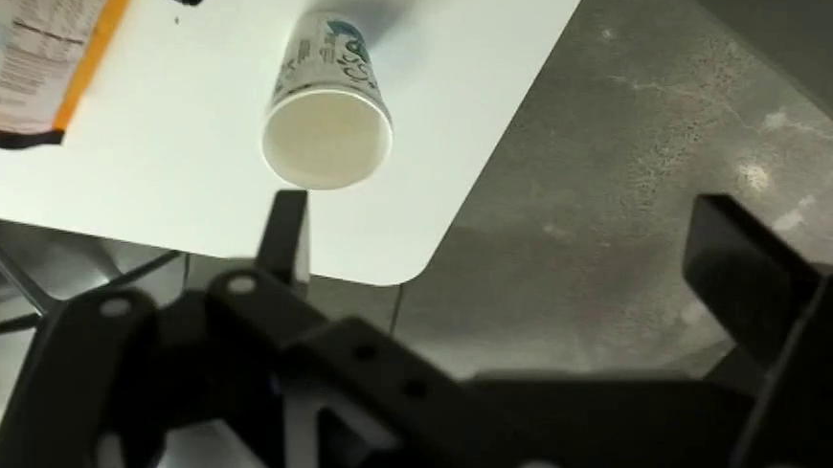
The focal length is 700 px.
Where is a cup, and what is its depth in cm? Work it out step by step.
Location: (328, 133)
Edges: (274, 87), (391, 123)
Span in the image = √((391 - 274)² + (123 - 87)²) = 122 px
Real span ≈ 7.9 cm
Distance = focal length × real span / span in the image = 700 × 7.9 / 122 = 45.3 cm
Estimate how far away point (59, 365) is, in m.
0.095
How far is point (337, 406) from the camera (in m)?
0.087
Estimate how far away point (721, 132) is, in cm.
158.5
